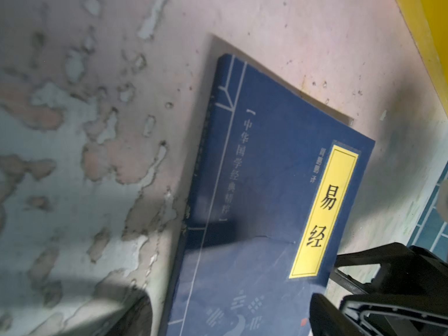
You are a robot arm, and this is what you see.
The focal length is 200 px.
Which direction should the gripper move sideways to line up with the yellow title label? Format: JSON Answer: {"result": "right"}
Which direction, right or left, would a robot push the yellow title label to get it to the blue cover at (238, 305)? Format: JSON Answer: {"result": "left"}
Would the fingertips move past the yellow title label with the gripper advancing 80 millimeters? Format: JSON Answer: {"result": true}
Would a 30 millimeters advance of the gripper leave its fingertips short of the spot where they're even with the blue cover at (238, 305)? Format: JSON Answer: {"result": false}
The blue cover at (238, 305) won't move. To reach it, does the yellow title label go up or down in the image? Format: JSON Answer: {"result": "down"}
